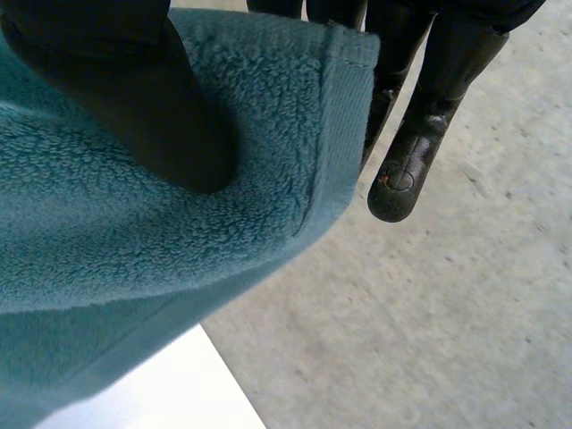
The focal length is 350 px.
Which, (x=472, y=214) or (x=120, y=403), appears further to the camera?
(x=472, y=214)

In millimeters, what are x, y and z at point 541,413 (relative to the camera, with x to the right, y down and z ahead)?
(422, 330, 570)

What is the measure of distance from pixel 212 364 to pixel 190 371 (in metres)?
0.058

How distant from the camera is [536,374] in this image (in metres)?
0.576

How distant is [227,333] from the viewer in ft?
2.187

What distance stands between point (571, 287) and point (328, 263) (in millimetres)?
404

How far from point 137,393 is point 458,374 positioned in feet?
1.689

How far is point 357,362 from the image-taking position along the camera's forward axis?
62.4cm

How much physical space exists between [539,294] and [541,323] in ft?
0.154

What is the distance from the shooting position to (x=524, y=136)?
0.612m

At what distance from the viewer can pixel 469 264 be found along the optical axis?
609 millimetres

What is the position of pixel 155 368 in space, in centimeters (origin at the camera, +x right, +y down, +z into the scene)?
(-19.2, 23.8, 53.0)

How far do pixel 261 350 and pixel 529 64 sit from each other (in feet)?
2.325

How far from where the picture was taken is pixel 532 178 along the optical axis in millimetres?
604

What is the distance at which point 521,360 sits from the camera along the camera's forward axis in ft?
1.909

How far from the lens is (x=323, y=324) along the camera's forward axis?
2.097 ft

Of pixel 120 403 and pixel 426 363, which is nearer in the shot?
pixel 120 403

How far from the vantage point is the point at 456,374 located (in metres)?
0.596

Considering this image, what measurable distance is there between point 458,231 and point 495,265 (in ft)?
0.270

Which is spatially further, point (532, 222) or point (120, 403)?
point (532, 222)

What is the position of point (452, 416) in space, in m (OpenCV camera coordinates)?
(0.288, 0.347, 0.591)
